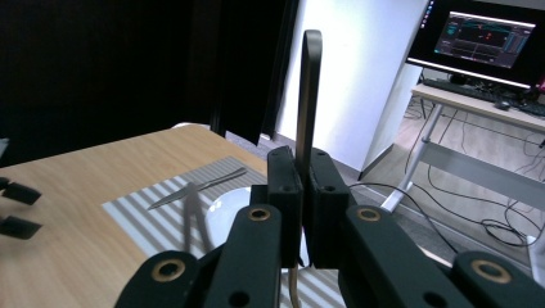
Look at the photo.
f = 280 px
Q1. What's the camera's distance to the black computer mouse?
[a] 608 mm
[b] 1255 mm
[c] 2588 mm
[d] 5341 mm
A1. b

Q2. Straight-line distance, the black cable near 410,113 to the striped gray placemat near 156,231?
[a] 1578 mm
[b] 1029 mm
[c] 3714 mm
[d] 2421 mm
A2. c

